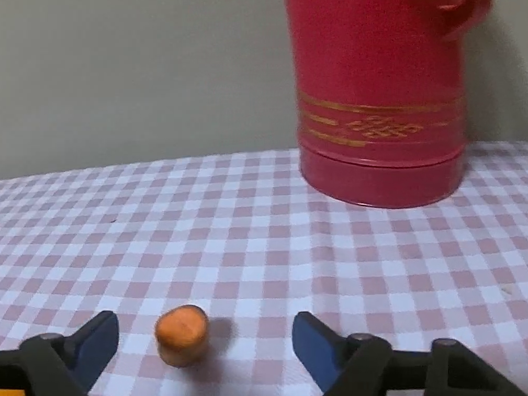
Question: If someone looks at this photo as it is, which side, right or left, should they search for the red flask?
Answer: right

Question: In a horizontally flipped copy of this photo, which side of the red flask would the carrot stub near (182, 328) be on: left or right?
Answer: right

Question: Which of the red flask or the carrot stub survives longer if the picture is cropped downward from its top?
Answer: the carrot stub

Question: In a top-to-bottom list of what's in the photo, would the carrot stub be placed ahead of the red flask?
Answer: no

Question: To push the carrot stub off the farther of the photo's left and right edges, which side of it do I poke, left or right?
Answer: left

